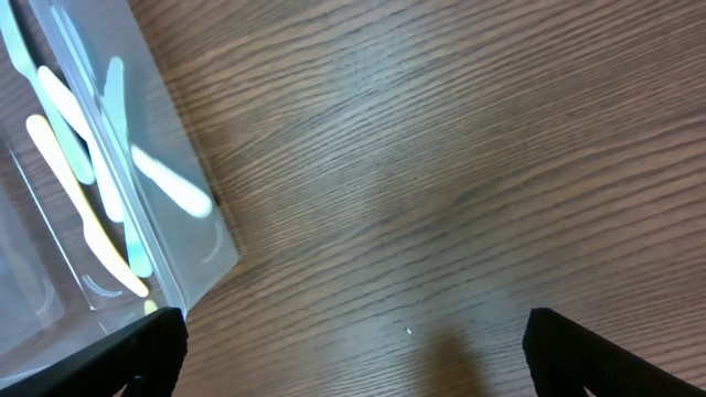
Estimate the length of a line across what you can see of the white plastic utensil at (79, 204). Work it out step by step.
Actual size ≈ 16.7 cm
Opposite edges: (28, 118), (132, 291)
Size in pixels = √((132 − 28)² + (291 − 118)²) = 202 px
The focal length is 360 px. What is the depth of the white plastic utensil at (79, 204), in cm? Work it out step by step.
Distance = focal length × actual size ÷ size in pixels = 360 × 16.7 ÷ 202 = 29.8 cm
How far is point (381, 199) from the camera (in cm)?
26.8
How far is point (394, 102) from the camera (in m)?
0.255
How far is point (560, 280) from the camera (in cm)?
25.7
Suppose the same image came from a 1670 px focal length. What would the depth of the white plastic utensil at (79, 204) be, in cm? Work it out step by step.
Distance = focal length × actual size ÷ size in pixels = 1670 × 16.7 ÷ 202 = 138.1 cm
